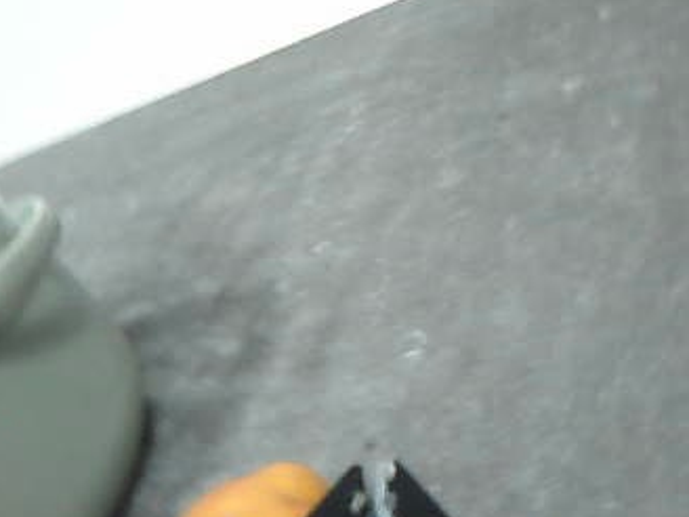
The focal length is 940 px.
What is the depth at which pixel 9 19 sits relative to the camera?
0.888 metres

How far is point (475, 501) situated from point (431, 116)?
0.309 m

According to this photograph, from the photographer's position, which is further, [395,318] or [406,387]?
[395,318]

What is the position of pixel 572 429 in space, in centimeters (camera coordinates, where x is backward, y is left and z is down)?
(-30.0, -7.3, 5.5)

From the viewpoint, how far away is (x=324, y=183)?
1.820ft

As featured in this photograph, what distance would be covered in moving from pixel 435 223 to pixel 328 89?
0.858ft

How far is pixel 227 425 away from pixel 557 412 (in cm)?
15.0

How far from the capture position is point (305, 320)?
437mm

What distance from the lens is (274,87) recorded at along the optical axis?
0.753 metres

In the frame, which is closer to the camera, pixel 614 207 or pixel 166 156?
pixel 614 207

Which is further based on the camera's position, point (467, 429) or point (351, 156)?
point (351, 156)

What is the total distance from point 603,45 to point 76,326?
0.325m

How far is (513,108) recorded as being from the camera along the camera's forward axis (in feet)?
1.684

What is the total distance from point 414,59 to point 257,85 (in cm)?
17.7

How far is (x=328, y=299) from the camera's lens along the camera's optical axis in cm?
44.4

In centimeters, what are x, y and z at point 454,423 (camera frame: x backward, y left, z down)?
(-33.0, -3.9, 5.8)

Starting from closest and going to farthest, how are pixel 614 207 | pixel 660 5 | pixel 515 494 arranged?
1. pixel 515 494
2. pixel 614 207
3. pixel 660 5

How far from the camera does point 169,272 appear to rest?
55.9 cm

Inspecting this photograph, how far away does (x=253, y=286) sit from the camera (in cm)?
49.2

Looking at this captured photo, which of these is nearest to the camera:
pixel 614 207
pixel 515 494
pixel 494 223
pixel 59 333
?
pixel 515 494

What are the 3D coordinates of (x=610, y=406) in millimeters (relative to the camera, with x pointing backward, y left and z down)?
(-300, -85, 48)

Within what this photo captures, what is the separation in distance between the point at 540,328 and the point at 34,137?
2.430 ft

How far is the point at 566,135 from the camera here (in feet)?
1.511
